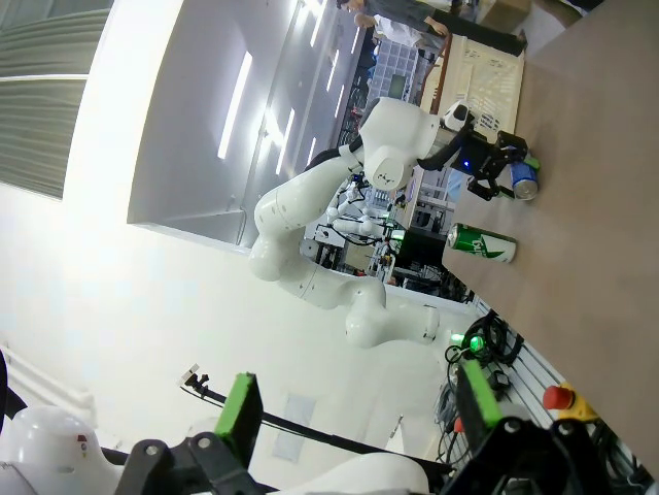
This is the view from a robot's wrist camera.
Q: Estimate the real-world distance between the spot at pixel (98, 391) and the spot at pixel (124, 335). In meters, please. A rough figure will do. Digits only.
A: 0.6
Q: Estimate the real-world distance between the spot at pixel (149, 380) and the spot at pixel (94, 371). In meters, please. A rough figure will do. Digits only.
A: 0.5
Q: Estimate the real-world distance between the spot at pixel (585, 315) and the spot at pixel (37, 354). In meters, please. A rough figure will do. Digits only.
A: 3.4
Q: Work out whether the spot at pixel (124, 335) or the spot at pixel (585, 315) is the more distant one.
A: spot at pixel (124, 335)
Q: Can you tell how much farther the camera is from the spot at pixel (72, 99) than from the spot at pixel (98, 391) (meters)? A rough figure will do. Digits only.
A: 0.8
